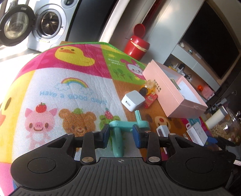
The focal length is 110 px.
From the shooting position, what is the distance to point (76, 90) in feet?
0.648

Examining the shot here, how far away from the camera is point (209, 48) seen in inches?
57.68

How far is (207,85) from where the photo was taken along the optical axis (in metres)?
2.139

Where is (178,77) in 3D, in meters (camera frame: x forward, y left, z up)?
(0.457, -0.265, 0.098)

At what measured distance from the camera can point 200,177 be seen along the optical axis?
3.7 centimetres

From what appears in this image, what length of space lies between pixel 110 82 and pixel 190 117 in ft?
0.926

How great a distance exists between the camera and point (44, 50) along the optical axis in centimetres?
106.6

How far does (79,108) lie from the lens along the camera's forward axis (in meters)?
0.173

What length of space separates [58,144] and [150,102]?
9.19 inches

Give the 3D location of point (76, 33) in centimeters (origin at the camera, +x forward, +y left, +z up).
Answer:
(100.4, 47.8, 71.8)

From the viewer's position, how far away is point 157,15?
4.297 ft

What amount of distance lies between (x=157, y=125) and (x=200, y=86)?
9.200 feet

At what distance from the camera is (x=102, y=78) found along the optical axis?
0.879 feet

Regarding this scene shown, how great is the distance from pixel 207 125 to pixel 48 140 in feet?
2.495

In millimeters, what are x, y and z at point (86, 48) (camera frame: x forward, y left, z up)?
(355, 121, 177)

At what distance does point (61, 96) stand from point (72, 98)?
0.067 feet

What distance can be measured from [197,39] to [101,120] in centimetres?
211.9

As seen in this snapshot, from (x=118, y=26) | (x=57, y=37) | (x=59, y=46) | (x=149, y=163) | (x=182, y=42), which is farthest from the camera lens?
(x=182, y=42)

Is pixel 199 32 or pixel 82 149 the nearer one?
pixel 82 149

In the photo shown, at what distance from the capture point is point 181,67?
203.2 centimetres

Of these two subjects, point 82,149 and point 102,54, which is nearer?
point 82,149

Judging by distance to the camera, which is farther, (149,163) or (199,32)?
(199,32)

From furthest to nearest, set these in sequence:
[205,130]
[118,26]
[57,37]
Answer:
1. [118,26]
2. [57,37]
3. [205,130]
